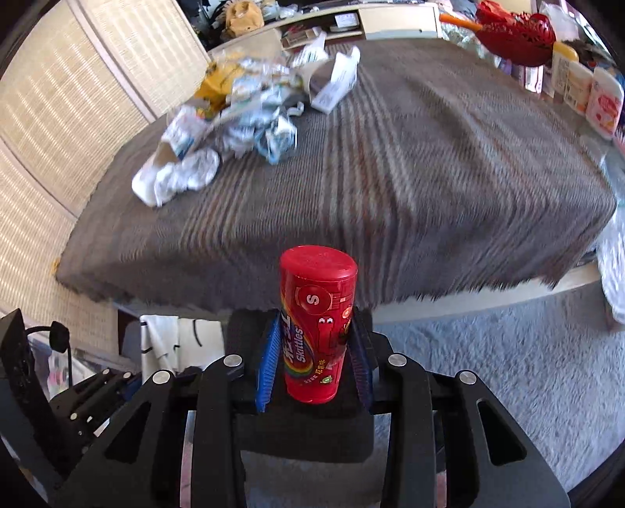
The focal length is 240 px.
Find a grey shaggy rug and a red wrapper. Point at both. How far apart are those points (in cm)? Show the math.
Grey shaggy rug: at (506, 346), depth ≈ 35.8 cm
Red wrapper: at (317, 284), depth ≈ 9.2 cm
Gap in the image plane ≈ 44.6 cm
Depth gap = 35.8 − 9.2 = 26.6 cm
Distance = √(gap in the image plane² + depth gap²) = √(44.6² + 26.6²) = 51.9 cm
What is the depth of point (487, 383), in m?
0.34
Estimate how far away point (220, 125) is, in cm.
17.8
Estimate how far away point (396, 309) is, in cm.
42.6
